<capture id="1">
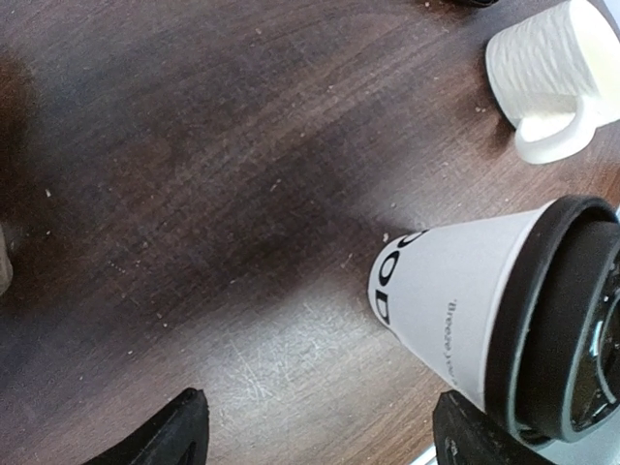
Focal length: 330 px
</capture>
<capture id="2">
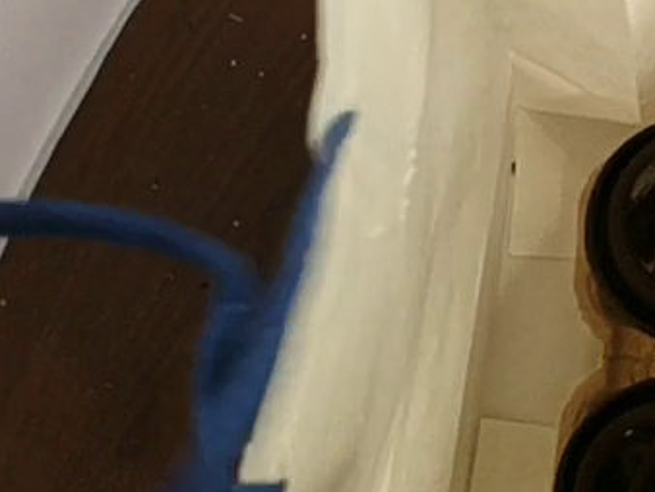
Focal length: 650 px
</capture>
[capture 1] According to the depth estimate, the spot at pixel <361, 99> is 18 centimetres from the camera.
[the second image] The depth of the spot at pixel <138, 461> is 46 centimetres.
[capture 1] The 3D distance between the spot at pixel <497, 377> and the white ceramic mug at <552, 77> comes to 19 centimetres.
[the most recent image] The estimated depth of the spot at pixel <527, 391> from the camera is 35 centimetres.
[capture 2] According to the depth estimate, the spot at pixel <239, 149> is 46 centimetres from the camera.
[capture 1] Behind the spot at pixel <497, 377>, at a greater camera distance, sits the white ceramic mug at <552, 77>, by 8 centimetres.
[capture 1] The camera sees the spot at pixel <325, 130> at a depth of 17 centimetres.
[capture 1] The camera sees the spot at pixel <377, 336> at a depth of 19 centimetres.
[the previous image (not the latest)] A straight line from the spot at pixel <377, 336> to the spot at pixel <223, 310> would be 9 centimetres long.
